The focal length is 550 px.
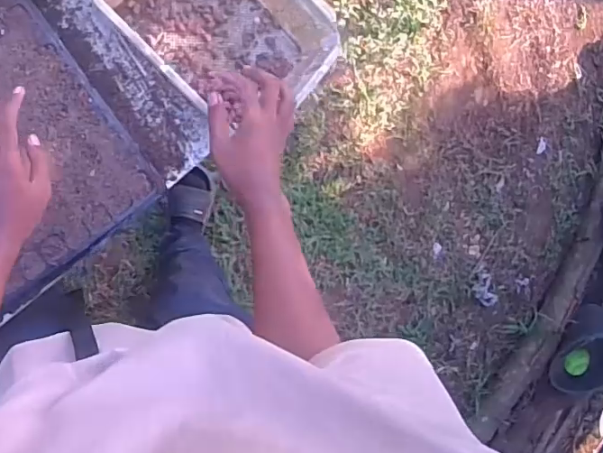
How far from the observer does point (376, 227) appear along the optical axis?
68.42 inches

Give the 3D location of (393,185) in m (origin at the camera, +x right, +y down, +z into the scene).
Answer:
(0.292, -0.118, 1.722)

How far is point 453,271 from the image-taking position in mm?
1904

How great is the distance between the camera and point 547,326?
1.981 meters

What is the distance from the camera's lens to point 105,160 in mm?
618

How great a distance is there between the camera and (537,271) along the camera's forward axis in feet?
6.921

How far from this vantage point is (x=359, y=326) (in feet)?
5.823

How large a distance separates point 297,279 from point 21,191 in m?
0.277

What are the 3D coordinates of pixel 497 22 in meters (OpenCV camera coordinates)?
(0.810, -0.725, 1.964)

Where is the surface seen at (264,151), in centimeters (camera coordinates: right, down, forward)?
(-3.8, -7.7, 57.0)

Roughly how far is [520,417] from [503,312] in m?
0.496

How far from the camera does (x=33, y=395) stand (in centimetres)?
37.2

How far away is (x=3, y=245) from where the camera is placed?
46.5 centimetres

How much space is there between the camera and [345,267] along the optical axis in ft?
5.630
